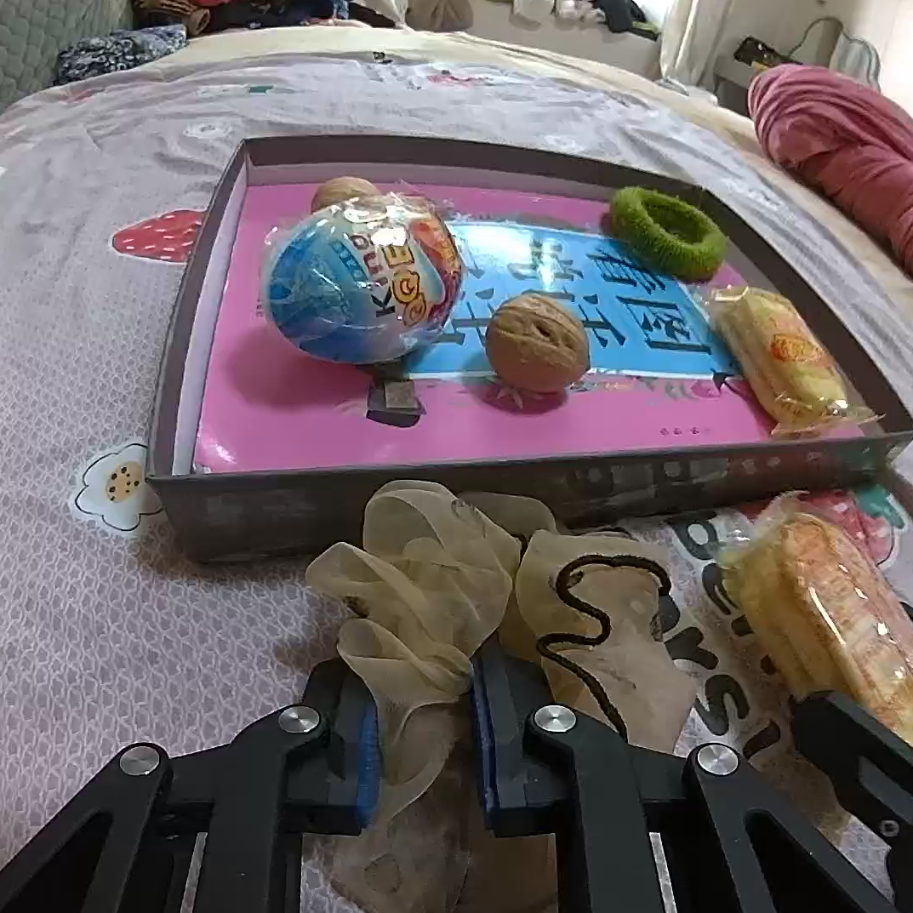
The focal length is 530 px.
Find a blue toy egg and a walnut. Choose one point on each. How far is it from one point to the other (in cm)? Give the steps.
Blue toy egg: at (361, 287), depth ≈ 13.8 cm
Walnut: at (537, 342), depth ≈ 15.8 cm
Difference in the image plane ≈ 5.3 cm
Depth difference = 15.8 − 13.8 = 2.0 cm
Straight-line distance = √(difference in the image plane² + depth difference²) = √(5.3² + 2.0²) = 5.7 cm
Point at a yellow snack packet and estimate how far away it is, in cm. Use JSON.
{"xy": [778, 355], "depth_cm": 18.1}
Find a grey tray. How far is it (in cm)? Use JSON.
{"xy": [527, 487], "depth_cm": 12.8}
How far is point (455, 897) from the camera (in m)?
0.081
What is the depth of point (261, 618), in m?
0.119
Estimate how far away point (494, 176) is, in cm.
27.3
